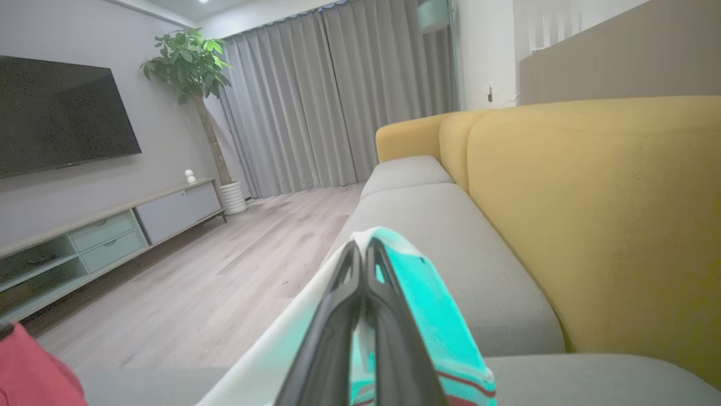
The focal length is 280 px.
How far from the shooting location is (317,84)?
3410 mm

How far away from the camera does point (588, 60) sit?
33.81 inches

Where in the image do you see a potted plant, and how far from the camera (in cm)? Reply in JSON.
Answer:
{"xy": [192, 66], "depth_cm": 272.6}

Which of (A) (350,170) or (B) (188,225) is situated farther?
(A) (350,170)

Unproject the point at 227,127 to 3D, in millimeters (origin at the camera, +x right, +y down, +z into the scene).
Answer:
(-1795, -1324, 3702)

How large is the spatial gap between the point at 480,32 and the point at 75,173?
10.289 ft

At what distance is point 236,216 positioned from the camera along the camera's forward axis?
3.250m

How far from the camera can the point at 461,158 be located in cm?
153.2

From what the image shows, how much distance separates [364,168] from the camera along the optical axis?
368.8cm

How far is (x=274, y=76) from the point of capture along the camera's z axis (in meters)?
3.431

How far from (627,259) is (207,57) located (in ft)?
11.730

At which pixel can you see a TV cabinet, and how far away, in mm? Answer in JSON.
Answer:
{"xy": [112, 232], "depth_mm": 1863}

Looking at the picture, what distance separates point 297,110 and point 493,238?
335.6cm

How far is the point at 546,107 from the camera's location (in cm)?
76.8

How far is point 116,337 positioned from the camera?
1315 mm

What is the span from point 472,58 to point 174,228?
114.34 inches

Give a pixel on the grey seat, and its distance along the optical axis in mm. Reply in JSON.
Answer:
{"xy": [428, 220], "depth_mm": 980}

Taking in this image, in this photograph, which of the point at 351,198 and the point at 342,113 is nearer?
the point at 351,198

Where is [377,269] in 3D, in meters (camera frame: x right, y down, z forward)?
(0.005, 0.014, 0.091)

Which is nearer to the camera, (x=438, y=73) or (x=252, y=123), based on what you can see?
(x=438, y=73)
